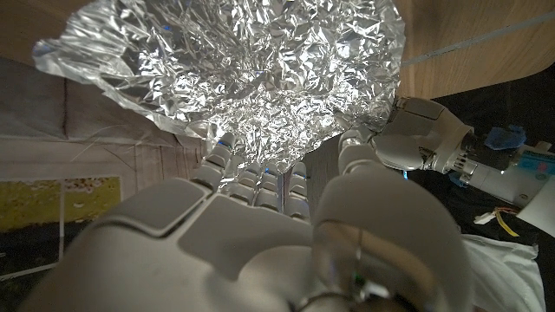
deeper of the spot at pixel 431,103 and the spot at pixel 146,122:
the spot at pixel 146,122
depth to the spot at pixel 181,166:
0.476 m
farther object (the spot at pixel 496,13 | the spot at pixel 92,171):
the spot at pixel 92,171
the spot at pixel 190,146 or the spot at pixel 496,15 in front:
the spot at pixel 496,15
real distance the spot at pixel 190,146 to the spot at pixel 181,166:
0.060 m
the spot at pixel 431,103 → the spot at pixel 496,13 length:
0.125 m
